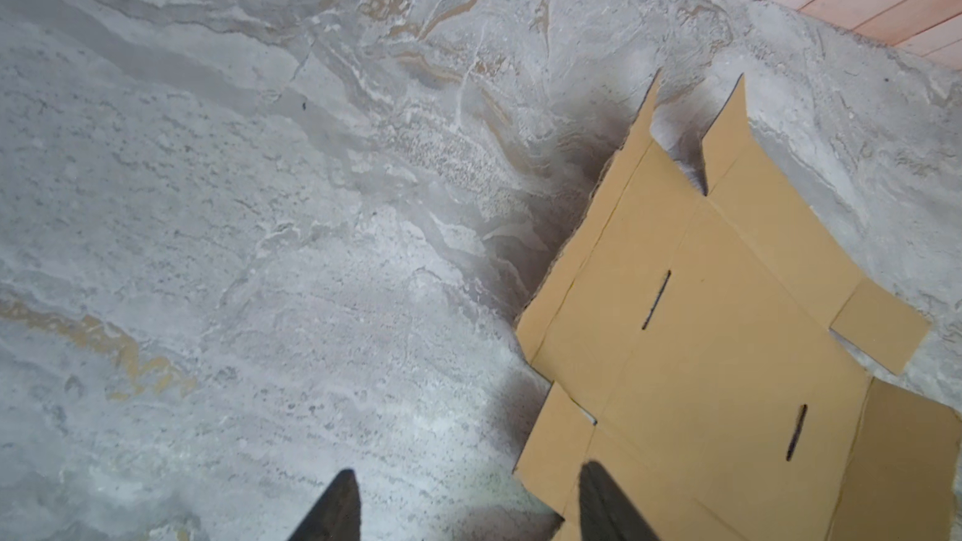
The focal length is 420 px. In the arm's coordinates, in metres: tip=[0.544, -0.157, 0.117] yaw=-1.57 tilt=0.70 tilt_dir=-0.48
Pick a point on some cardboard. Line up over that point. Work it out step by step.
Cardboard: at (763, 451)
Where the gripper would land: (383, 404)
Gap right in the image ≈ 0.243 m
Gap up in the image ≈ -0.046 m
Image right, in the arm's axes = (cos(yaw), sin(yaw)) = (cos(-1.57), sin(-1.57)) = (0.001, -1.000)
Image up, in the arm's axes = (-sin(yaw), cos(yaw)) = (1.000, 0.001)
Move = gap right × image right + gap up × image up = 0.243 × (0.001, -1.000) + (-0.046) × (1.000, 0.001) = (-0.046, -0.243) m
Goal = tip + move = (0.544, -0.157) + (-0.046, -0.243) = (0.498, -0.400) m
Distance to move = √((-0.046)² + (-0.243)²) = 0.247 m
Lined up before moving (within 0.02 m)? 0.247 ≥ 0.02, so no
